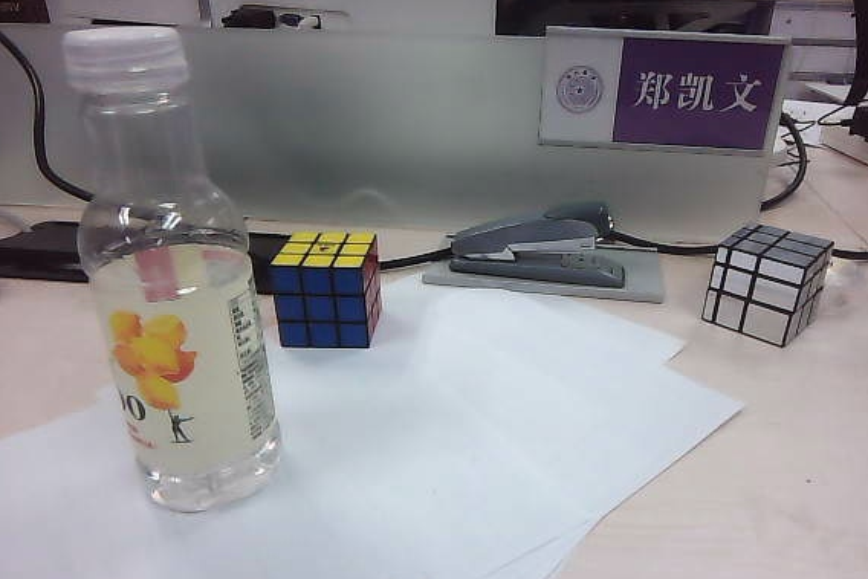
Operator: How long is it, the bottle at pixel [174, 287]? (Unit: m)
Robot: 0.201 m.
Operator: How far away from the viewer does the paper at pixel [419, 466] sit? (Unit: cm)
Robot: 34.5 cm.
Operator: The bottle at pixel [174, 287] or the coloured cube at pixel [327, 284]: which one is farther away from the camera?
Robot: The coloured cube.
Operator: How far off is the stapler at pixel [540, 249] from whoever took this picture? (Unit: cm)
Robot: 52.6 cm.
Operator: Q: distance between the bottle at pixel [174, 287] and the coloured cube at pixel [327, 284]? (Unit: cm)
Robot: 15.9 cm.
